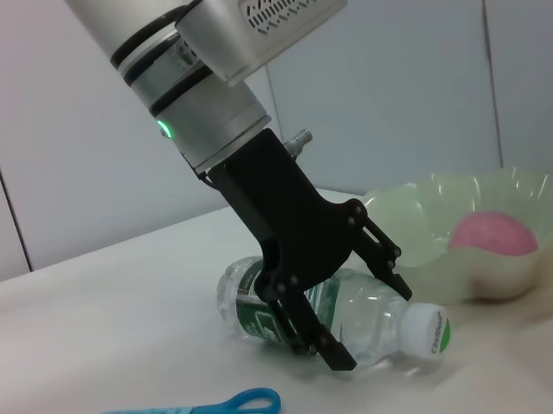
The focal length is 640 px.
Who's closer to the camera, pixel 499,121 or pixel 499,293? pixel 499,293
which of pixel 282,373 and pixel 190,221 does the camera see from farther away pixel 190,221
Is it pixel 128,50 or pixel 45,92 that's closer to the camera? pixel 128,50
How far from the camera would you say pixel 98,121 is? 84.3 cm
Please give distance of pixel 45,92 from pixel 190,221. 24.5 cm
